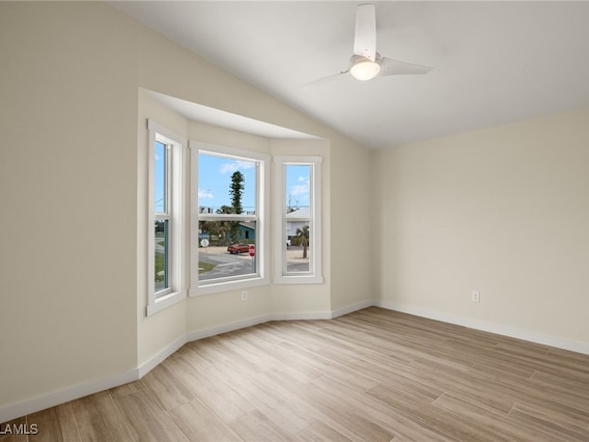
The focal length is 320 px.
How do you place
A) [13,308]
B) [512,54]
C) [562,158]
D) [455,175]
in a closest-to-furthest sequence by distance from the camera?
[13,308]
[512,54]
[562,158]
[455,175]

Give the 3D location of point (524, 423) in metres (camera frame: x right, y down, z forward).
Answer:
(1.52, 1.34, 2.09)

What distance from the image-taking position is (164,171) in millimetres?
3431

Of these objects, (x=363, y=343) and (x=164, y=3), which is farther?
(x=363, y=343)

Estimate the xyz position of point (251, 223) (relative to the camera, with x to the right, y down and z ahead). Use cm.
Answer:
(-57, 3, 423)

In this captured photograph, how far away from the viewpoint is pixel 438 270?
435cm

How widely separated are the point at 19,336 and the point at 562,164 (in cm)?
504

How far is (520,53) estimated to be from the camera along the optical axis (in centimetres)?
256

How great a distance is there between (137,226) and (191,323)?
1.43 metres

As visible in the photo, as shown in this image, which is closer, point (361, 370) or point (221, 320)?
point (361, 370)

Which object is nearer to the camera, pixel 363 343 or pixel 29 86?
pixel 29 86

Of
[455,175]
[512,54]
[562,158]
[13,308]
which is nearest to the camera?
[13,308]

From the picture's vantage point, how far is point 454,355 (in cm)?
319

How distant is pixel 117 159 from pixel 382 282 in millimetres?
3960

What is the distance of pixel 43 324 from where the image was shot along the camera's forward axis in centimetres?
227

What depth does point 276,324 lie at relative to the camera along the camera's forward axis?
4141 millimetres

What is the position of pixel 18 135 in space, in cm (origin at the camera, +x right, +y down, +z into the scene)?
(-185, -57, 217)

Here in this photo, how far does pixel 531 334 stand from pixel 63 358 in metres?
4.50

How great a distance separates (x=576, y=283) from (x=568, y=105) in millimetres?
1826

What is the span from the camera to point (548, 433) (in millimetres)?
1998

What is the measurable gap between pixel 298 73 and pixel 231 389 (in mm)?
2938

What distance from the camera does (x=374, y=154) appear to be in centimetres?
507

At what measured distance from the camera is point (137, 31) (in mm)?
2707
